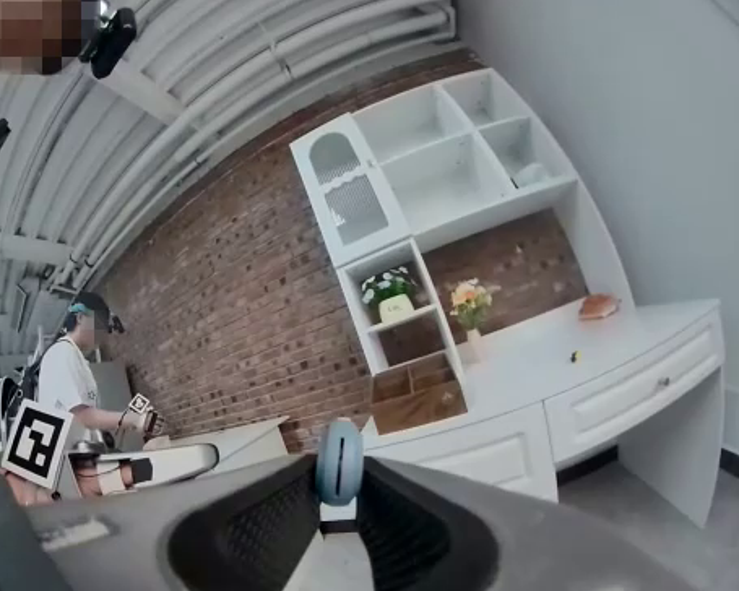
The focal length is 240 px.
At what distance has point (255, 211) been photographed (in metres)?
1.397

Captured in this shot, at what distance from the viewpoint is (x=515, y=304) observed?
3.468 feet

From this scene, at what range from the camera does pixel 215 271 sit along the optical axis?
1398 mm

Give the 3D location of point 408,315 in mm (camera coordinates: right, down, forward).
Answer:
(134, 68, 836)

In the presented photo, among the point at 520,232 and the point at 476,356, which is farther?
the point at 520,232

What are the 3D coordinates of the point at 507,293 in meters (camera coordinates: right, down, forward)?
(0.632, -0.024, 1.071)

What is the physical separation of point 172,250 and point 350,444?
2088 millimetres

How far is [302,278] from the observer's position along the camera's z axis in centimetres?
127.2

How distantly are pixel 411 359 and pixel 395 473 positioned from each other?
1.075 metres

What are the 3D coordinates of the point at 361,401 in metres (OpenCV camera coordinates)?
(-0.033, 0.519, 1.124)

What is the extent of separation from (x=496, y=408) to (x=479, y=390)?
0.462ft

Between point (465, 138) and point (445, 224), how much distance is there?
40.5cm

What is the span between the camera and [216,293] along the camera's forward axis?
1.373 meters

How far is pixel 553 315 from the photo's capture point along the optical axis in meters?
0.933

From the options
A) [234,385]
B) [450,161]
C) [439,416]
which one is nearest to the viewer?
[439,416]

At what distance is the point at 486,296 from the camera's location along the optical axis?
2.834ft

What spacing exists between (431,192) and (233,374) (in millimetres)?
1463

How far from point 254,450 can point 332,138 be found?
1.393m

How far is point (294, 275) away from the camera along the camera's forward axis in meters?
1.285

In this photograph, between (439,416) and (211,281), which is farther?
(211,281)

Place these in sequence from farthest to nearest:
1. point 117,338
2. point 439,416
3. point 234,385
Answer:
point 117,338 > point 234,385 > point 439,416

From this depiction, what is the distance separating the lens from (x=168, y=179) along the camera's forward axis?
1397 mm

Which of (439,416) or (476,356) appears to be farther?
(476,356)
